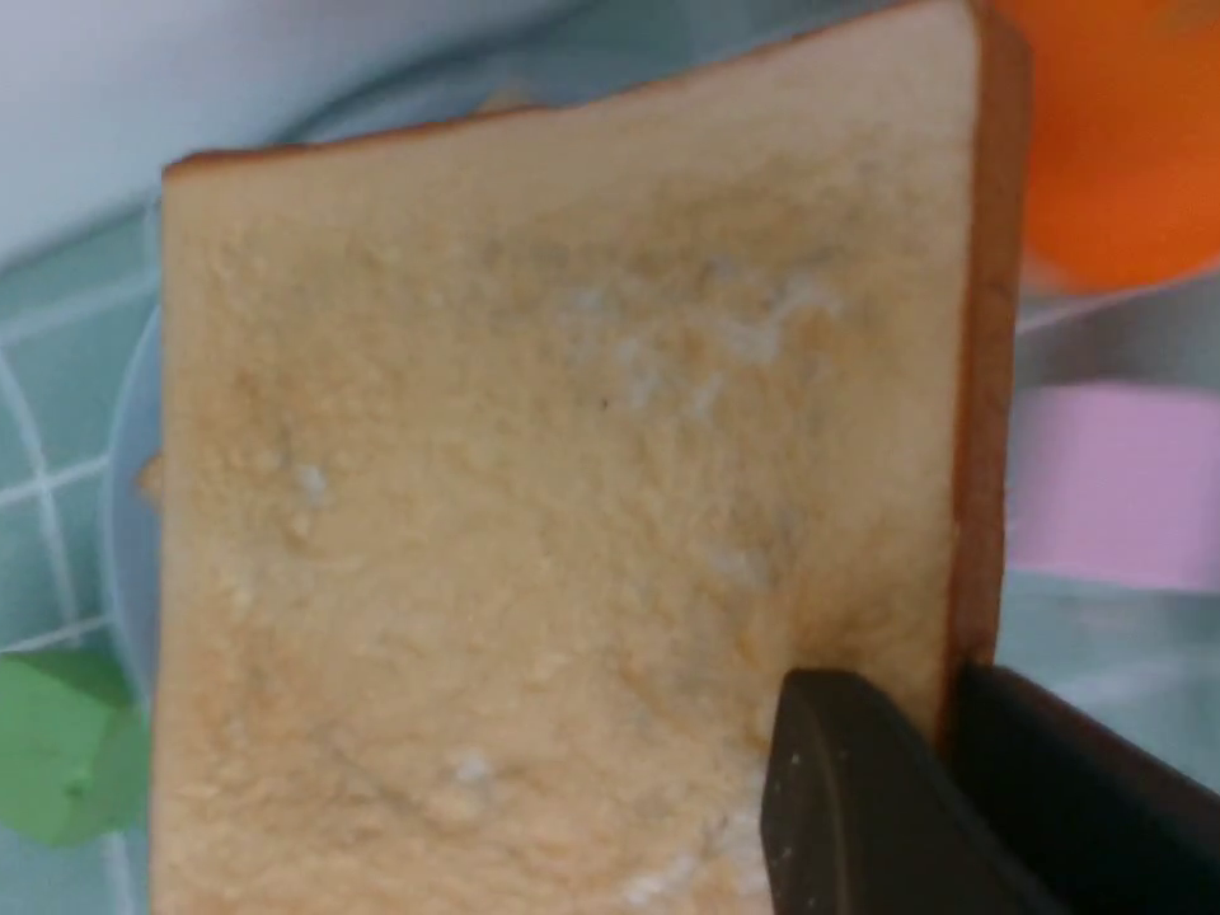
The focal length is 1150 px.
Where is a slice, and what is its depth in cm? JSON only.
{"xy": [547, 483], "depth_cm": 13.6}
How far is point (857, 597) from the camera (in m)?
0.116
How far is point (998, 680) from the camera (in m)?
0.109
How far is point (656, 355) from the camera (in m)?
0.129
